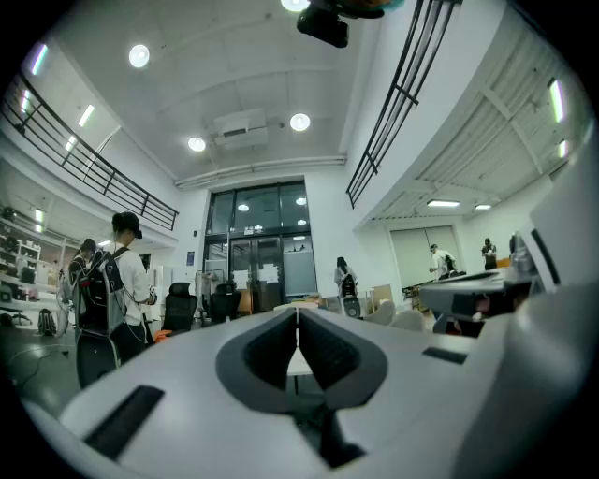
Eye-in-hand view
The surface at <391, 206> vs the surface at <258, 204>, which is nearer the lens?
surface at <391, 206>
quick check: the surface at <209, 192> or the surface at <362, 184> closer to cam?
surface at <362, 184>
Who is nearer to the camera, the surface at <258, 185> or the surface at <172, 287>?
surface at <172, 287>
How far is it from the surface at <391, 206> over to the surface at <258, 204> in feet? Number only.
12.9
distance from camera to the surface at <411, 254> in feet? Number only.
11.7
